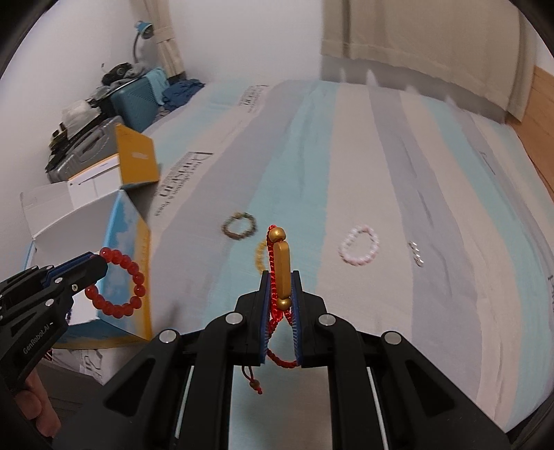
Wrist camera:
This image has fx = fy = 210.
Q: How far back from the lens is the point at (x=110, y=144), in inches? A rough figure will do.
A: ~27 in.
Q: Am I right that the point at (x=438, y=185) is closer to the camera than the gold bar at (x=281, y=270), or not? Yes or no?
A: No.
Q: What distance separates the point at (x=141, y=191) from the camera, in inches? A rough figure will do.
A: ~18 in.
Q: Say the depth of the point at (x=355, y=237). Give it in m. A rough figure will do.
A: ~0.34 m.
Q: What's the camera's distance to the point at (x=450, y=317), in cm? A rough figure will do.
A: ~23 cm.
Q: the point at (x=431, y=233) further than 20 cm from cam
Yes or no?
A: Yes.
